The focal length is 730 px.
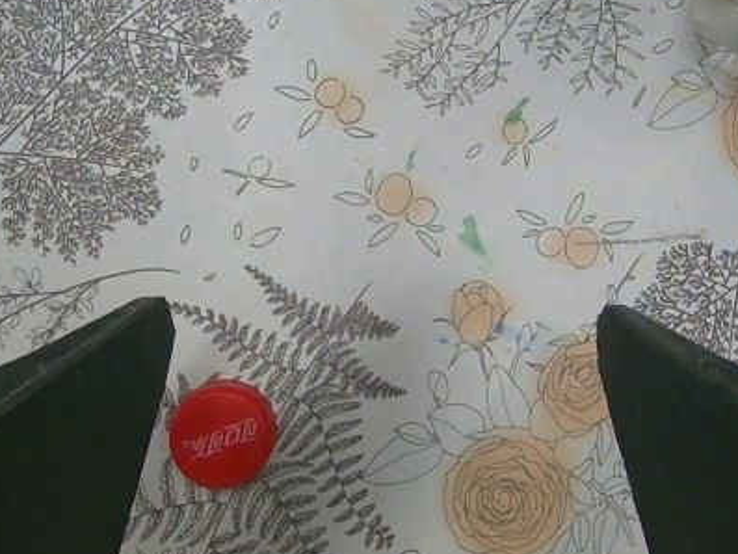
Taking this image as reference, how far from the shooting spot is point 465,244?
0.224m

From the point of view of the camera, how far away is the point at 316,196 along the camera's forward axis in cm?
22.1

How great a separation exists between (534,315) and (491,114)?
0.064 meters

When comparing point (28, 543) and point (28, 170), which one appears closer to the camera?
point (28, 543)

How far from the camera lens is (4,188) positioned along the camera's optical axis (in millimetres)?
215

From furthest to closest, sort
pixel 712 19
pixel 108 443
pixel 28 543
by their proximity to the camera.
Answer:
pixel 712 19 → pixel 108 443 → pixel 28 543

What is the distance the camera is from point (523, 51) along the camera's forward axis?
225 mm

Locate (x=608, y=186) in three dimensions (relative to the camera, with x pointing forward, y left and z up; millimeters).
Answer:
(227, -76, 29)

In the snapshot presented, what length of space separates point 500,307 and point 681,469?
116 millimetres

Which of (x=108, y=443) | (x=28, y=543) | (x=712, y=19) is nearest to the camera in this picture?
(x=28, y=543)

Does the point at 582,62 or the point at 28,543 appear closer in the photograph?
the point at 28,543

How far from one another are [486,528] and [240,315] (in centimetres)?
9.8

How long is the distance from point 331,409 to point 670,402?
124 millimetres

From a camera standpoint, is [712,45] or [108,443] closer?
[108,443]

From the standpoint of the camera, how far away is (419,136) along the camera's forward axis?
22.3 centimetres

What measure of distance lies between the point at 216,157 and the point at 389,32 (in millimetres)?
66

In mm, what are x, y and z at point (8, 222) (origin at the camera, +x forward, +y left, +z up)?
(216, 106, 16)

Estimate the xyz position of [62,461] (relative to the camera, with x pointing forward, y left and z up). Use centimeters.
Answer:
(10.6, 4.3, -2.6)

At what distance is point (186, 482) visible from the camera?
219 millimetres

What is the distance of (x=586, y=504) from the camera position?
0.226 meters

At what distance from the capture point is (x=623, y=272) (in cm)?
22.7

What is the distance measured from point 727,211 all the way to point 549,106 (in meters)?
0.067

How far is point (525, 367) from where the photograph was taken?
0.225m
